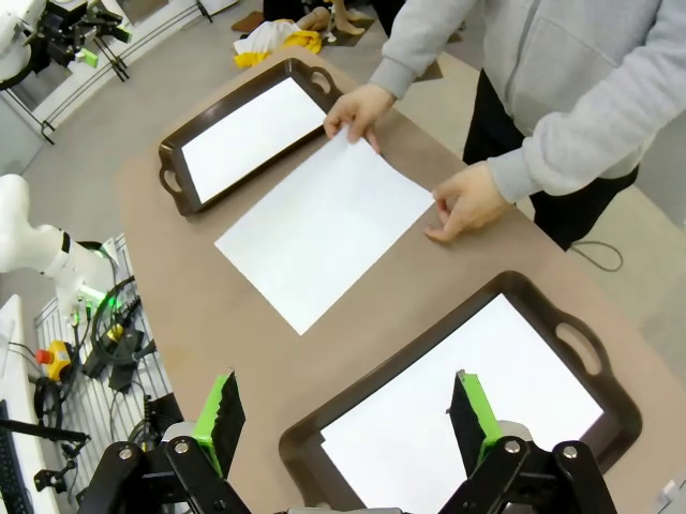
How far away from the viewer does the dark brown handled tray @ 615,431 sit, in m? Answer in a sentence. The distance between the lens and the dark brown handled tray @ 615,431 is 0.367 meters.
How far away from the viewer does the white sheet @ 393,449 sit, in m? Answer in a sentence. The distance between the lens and the white sheet @ 393,449 is 0.438 meters.
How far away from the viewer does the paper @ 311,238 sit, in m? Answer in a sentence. The distance between the lens and the paper @ 311,238 is 0.608 meters.
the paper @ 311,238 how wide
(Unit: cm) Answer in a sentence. The breadth of the paper @ 311,238 is about 29.7 centimeters.
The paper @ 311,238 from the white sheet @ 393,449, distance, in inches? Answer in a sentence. The distance from the paper @ 311,238 to the white sheet @ 393,449 is 13.3 inches.
